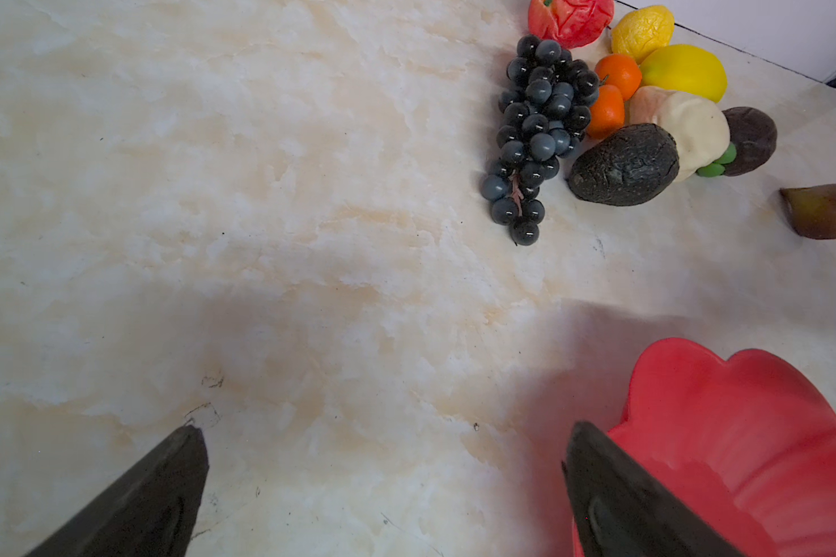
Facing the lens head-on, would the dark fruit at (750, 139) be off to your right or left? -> left
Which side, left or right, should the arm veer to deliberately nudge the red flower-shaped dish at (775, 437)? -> right
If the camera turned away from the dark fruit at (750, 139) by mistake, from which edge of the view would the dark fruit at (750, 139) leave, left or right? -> right
